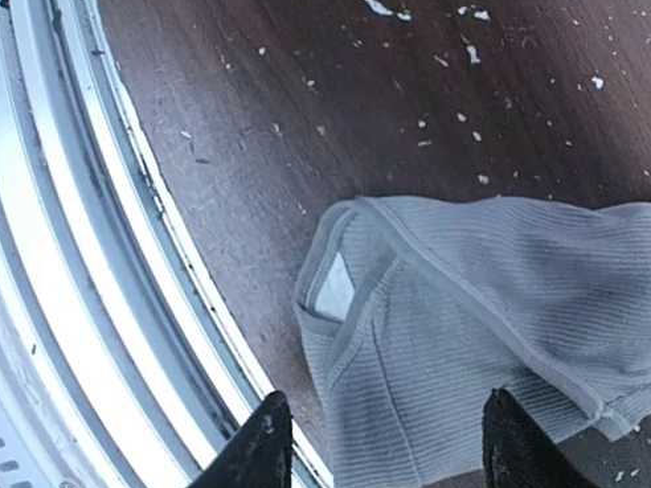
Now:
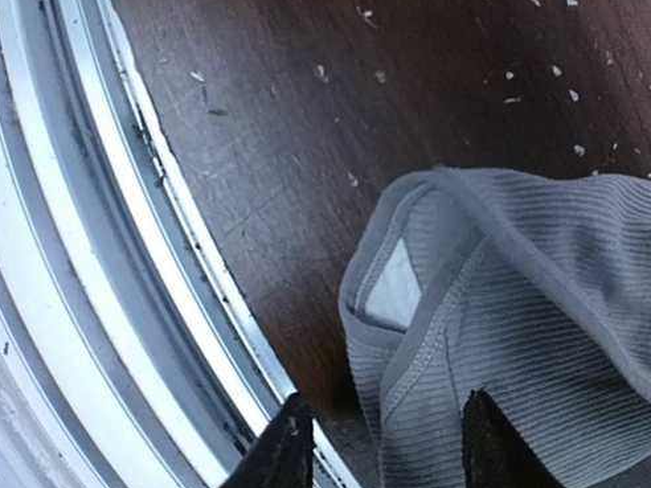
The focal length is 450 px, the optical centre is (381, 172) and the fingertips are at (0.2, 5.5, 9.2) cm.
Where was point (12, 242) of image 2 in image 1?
[42, 264]
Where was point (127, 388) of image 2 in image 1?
[135, 381]
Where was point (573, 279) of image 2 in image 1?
[466, 279]
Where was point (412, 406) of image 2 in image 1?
[349, 380]
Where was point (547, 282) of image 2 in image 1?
[443, 279]
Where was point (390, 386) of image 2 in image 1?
[332, 364]
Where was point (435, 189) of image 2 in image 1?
[358, 214]
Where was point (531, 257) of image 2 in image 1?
[427, 261]
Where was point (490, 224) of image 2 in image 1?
[395, 238]
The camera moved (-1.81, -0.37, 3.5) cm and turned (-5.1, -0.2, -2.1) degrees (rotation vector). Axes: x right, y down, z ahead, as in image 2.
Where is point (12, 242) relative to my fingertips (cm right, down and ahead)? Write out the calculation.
Match in image 1: (42, 264)
Lens distortion: significant, but it mostly cancels in the depth
Without the rotation = (42, 264) rotated by (5.1, 0.2, 2.1) degrees = (46, 211)
Parallax in x = 46 − 12 = 34 px
Pixels from centre = 46 − 381 = -335 px
Depth = (focal length × move right − pixels from centre × move ahead) ÷ parallax = (450 × (-1.81) − (-335) × 3.5) ÷ 34 = (-814.5 − (-1172.5)) ÷ 34 = 358 ÷ 34 = 10.5 cm
Right of the camera ≈ -11.4 cm
Down from the camera ≈ 2.2 cm
Offset = (right, down, depth) − fingertips = (-11.4, 2.2, 10.5) − (0.2, 5.5, 9.2) = (-11.6, -3.3, 1.3) cm
Between the fingers? no
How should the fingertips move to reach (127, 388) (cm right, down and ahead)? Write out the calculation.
Match in image 1: (135, 381)
Lens distortion: significant, but it mostly cancels in the depth
Without the rotation = (135, 381) rotated by (5.1, 0.2, 2.1) degrees = (139, 325)
Parallax in y = 325 − 388 = -63 px
Pixels from centre = 325 − 172 = 153 px
Depth = (focal length × move down − pixels from centre × move ahead) ÷ parallax = (450 × (-0.37) − 153 × 3.5) ÷ (-63) = (-166.5 − 535.5) ÷ (-63) = -702 ÷ (-63) = 11.1 cm
Right of the camera ≈ -7.7 cm
Down from the camera ≈ 6.6 cm
Offset = (right, down, depth) − fingertips = (-7.7, 6.6, 11.1) − (0.2, 5.5, 9.2) = (-7.9, 1.1, 1.9) cm
Between the fingers? no
